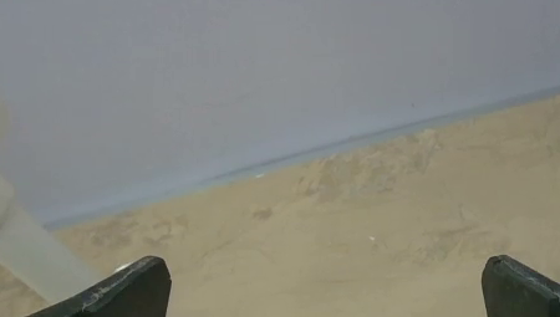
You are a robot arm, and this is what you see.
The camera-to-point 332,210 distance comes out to 563 mm.
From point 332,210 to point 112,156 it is 296 mm.
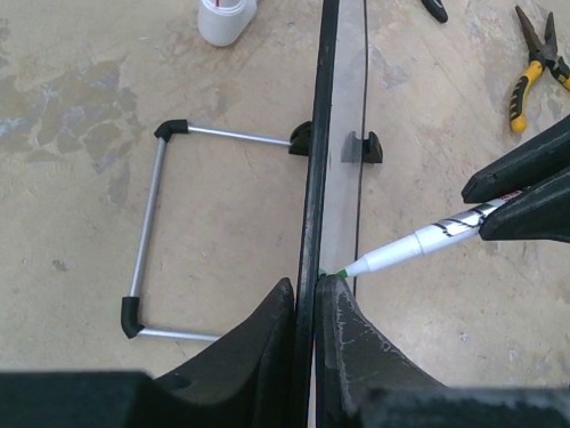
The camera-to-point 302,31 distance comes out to 422 mm.
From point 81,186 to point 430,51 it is 315 mm.
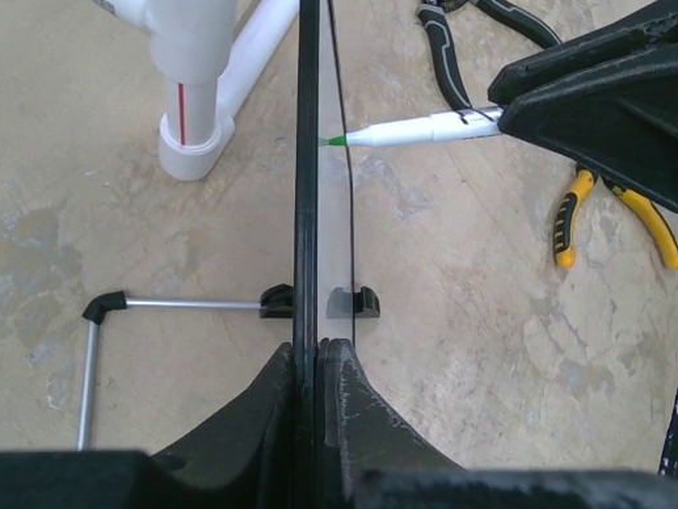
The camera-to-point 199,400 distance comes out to 323 mm.
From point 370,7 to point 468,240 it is 199 mm.
